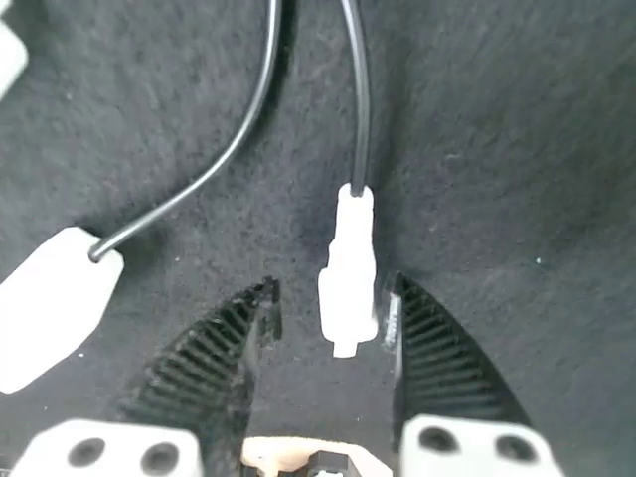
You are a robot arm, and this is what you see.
The real-world distance between the spot at (26, 294) and the spot at (584, 179) is approximately 14.3 centimeters.
The spot at (389, 253) lies at roughly 12.7 centimeters from the camera.
Relative to the camera, the spot at (26, 294) sits at a depth of 11.7 centimeters.
